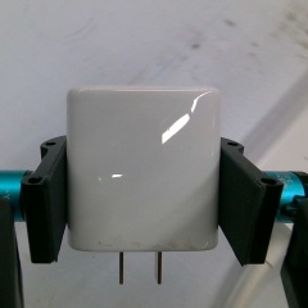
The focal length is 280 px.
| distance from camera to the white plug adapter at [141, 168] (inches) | 3.5 |
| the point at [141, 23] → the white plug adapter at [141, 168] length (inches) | 5.9 |
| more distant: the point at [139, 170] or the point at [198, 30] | point at [198, 30] |
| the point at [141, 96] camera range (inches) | 3.4 |
